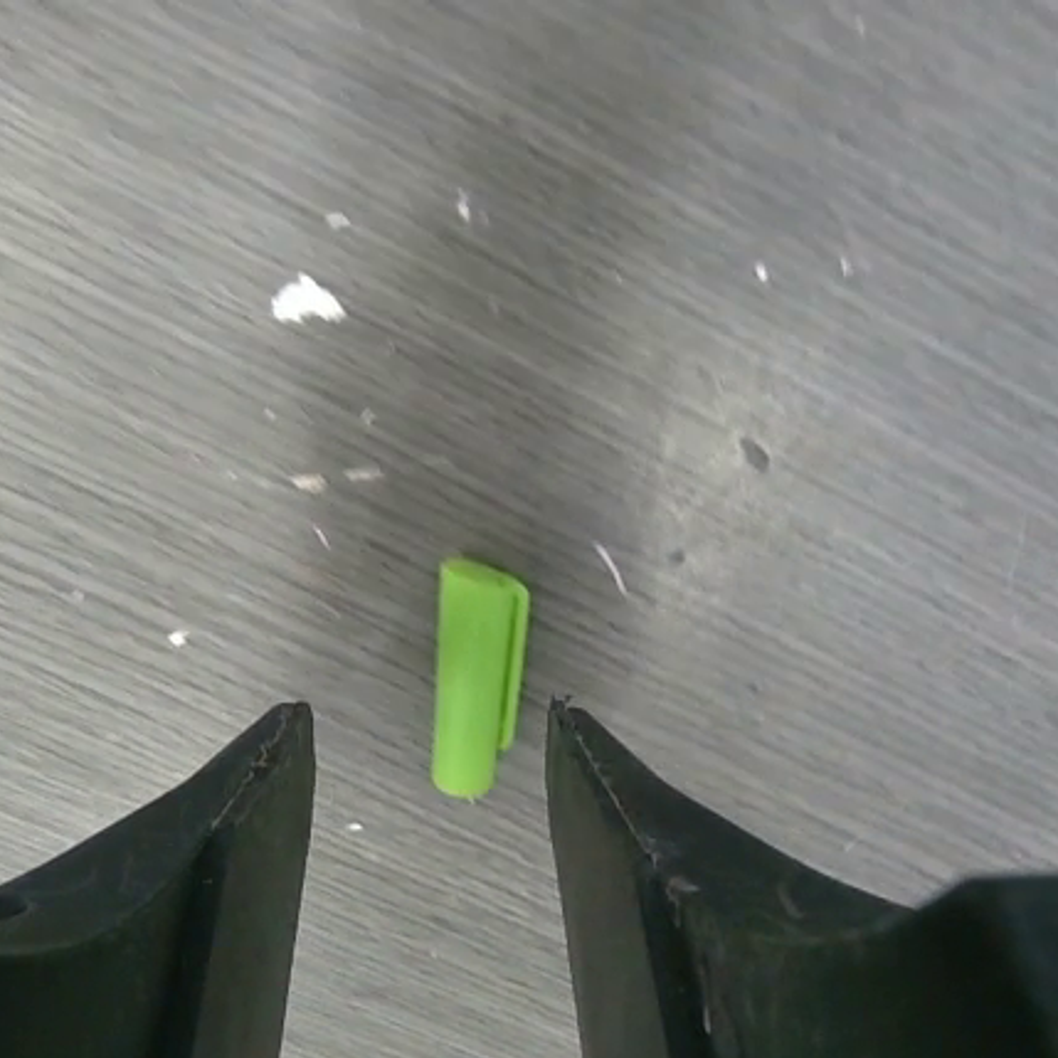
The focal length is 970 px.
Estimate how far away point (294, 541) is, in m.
0.16
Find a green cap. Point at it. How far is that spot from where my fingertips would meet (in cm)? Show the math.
Where the fingertips would meet: pixel (421, 719), depth ≈ 14.9 cm
Green cap: pixel (484, 605), depth ≈ 15.7 cm
Forward = object depth − fingertip depth = 15.7 − 14.9 = 0.8 cm
Right of the fingertips ≈ 1.0 cm
Down from the fingertips ≈ -1.7 cm
Total distance = √(forward² + right² + down²) = √(0.8² + 1.0² + (-1.7)²) = 2.1 cm
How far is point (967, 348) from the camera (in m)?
0.14
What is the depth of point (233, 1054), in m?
0.09
